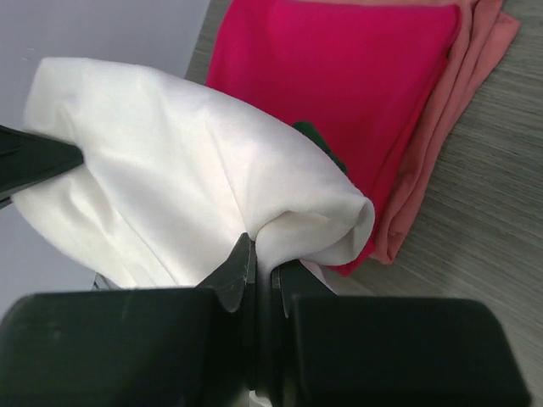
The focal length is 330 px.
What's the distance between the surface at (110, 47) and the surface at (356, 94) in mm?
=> Roughly 362 mm.
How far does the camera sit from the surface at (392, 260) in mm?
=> Approximately 270 mm.
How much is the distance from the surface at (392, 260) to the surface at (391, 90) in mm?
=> About 133 mm apart.
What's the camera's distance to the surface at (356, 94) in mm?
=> Close to 257 mm.
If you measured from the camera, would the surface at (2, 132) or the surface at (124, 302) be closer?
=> That's the surface at (124, 302).
